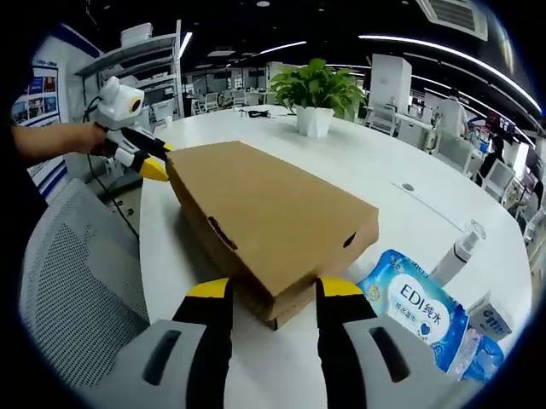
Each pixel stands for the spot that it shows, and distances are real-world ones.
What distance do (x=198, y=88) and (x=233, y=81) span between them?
1370 mm

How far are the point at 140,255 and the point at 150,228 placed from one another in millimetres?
64

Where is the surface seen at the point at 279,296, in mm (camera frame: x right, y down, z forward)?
(3, 51, 88)

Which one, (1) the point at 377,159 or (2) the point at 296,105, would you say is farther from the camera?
(2) the point at 296,105

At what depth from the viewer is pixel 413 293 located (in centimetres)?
14.0

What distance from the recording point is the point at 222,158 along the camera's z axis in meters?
0.243

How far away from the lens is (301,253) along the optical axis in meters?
0.109

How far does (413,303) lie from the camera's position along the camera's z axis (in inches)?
5.14

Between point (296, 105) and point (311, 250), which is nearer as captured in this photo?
point (311, 250)

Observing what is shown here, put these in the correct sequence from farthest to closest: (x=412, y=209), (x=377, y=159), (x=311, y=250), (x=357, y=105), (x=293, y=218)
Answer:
(x=357, y=105)
(x=377, y=159)
(x=412, y=209)
(x=293, y=218)
(x=311, y=250)

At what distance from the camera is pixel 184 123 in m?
1.134

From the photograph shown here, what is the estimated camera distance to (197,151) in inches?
10.57

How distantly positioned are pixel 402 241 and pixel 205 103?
5.747m

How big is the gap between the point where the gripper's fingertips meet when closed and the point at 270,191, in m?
0.078

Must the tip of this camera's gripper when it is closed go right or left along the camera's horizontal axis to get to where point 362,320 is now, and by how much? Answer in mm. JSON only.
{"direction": "right", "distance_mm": 27}

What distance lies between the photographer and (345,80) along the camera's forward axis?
55.0 cm

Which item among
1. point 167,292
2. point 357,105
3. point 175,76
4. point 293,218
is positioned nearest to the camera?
point 293,218

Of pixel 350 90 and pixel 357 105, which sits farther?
pixel 357 105

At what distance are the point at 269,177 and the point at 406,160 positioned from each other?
648 mm

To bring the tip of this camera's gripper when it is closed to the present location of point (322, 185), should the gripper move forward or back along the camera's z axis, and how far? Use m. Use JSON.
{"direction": "forward", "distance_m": 0.053}

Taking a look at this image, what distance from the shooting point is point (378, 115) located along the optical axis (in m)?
2.583

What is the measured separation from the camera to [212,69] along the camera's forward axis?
5184mm

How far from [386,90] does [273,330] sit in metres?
5.881

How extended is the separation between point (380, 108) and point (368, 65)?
3.433m

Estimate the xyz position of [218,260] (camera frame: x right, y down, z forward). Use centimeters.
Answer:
(-4.6, 4.8, 13.8)

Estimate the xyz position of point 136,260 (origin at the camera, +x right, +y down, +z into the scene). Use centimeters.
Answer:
(-23.9, 10.2, 23.5)

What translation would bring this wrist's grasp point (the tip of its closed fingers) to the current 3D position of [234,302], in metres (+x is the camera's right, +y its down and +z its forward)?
(-0.058, 0.063, 0.057)
